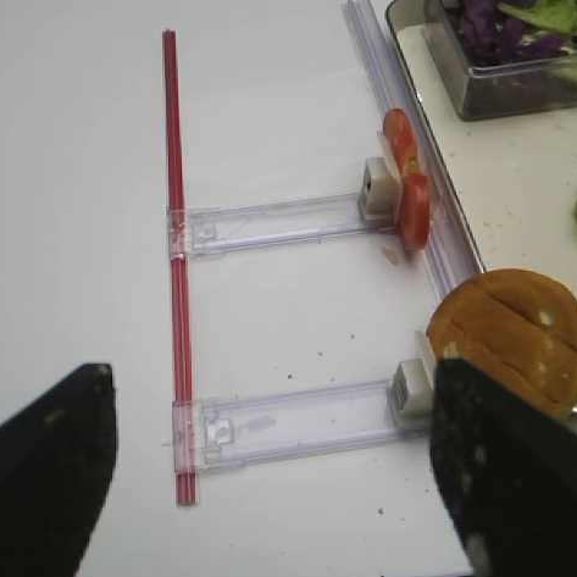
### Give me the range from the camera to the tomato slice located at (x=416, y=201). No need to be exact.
approx. 0.35 metres

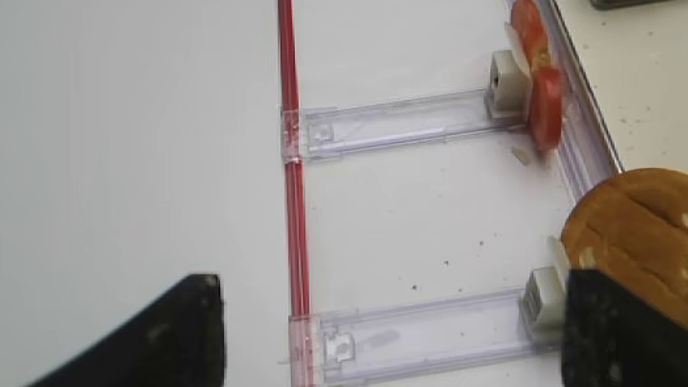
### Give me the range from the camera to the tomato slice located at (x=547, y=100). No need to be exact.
approx. 0.34 metres

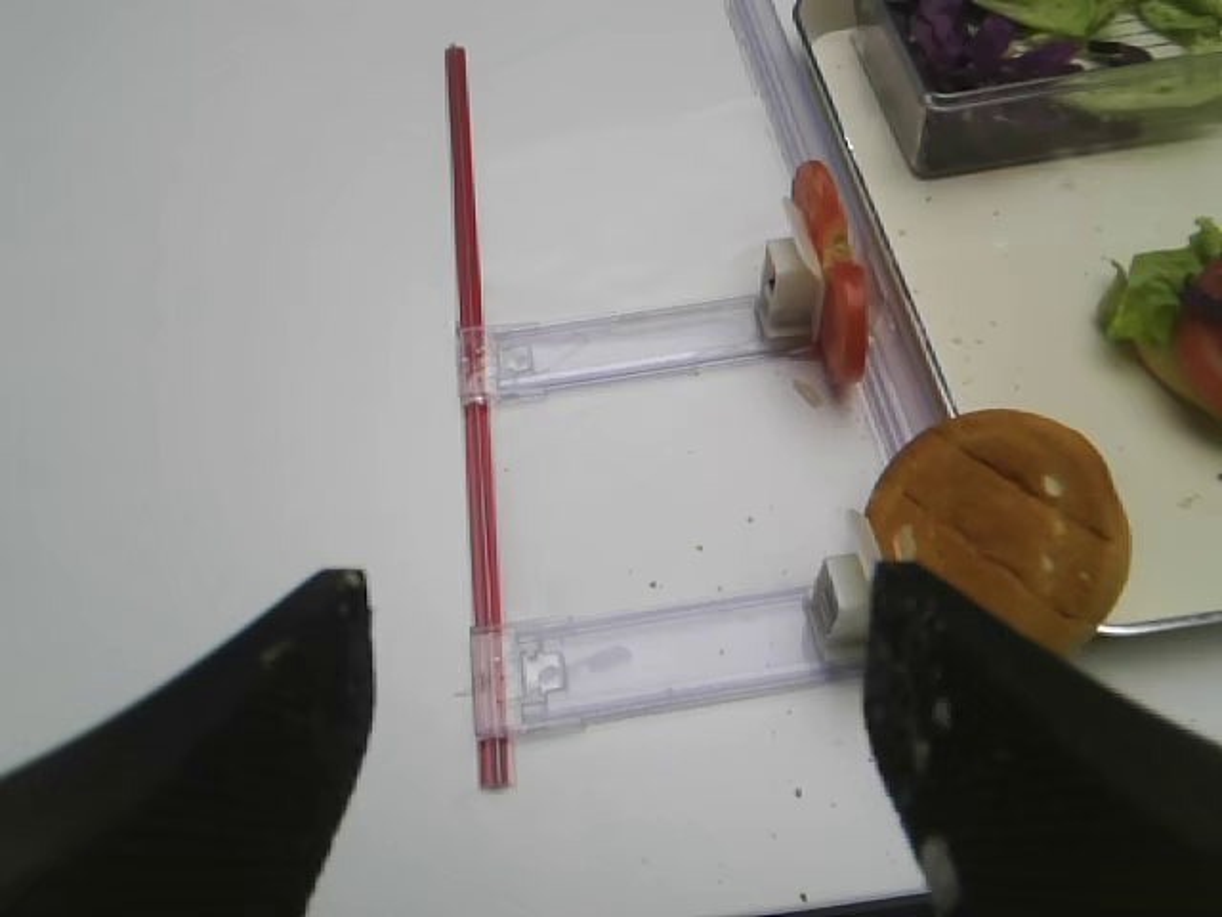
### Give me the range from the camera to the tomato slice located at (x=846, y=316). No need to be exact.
approx. 0.35 metres

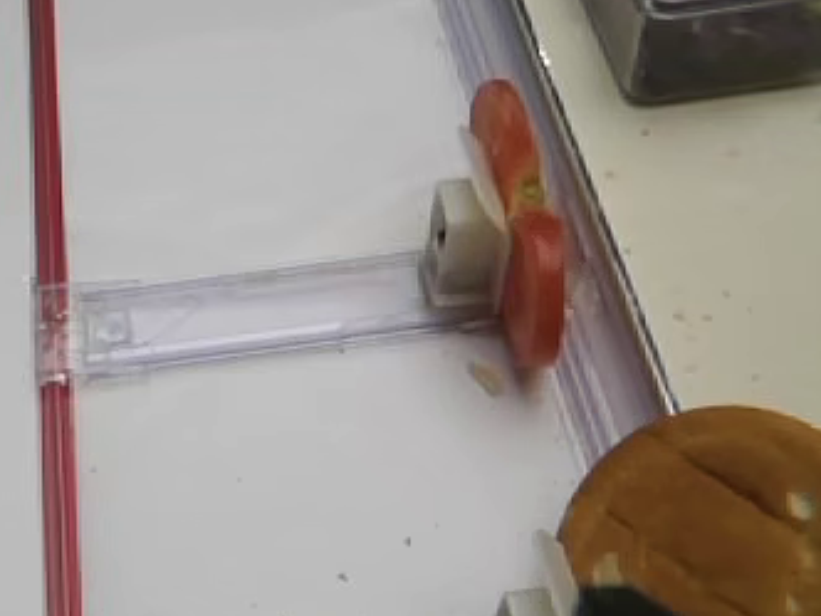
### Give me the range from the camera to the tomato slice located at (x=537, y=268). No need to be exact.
approx. 0.35 metres

